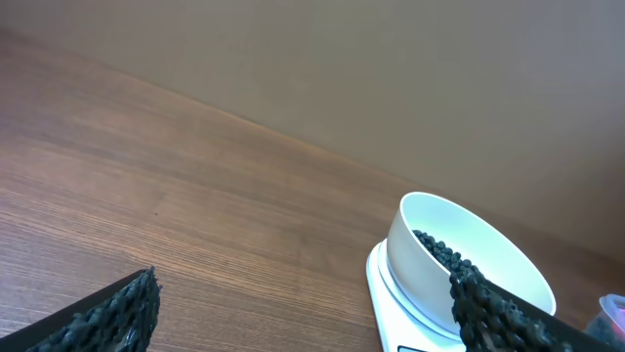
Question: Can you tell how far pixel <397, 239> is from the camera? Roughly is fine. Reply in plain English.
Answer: Pixel <397, 239> sits 12in from the camera.

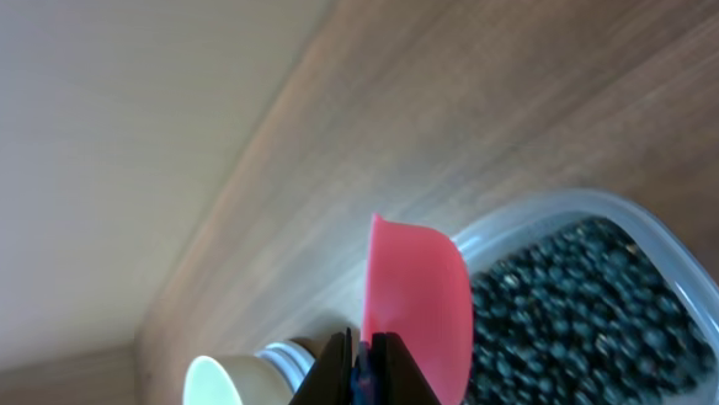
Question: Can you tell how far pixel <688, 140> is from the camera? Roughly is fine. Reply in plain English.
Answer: Pixel <688, 140> sits 8in from the camera.

